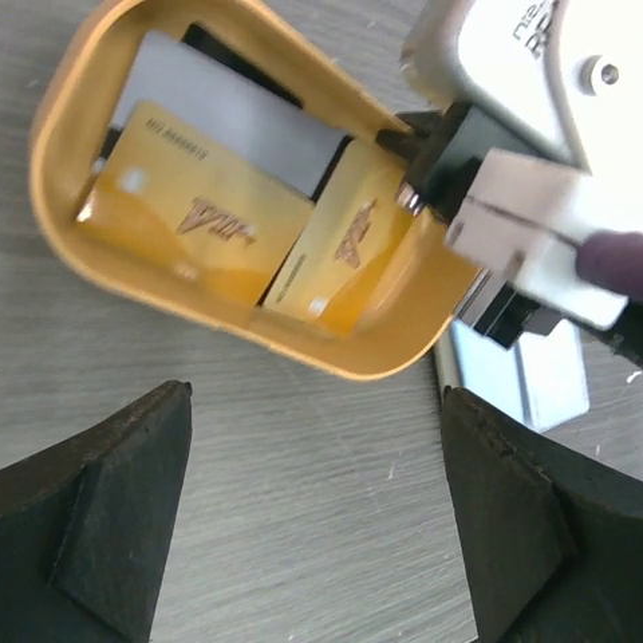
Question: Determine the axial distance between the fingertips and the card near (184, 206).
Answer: 9.7 cm

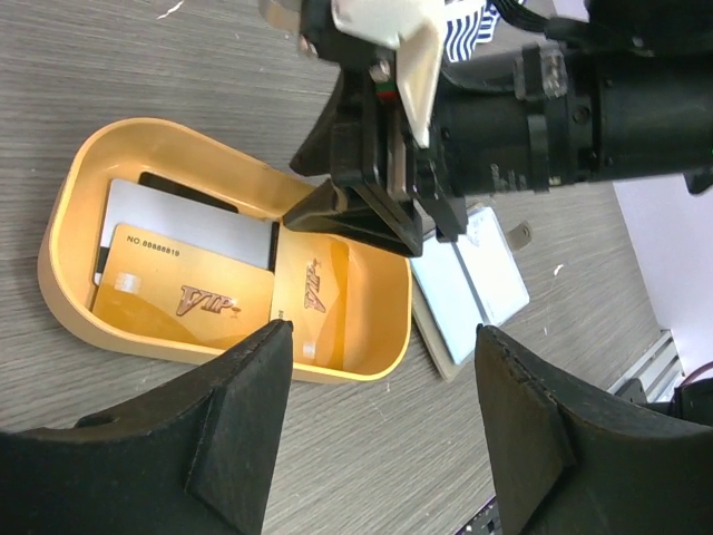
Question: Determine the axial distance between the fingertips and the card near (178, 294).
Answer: 6.0 cm

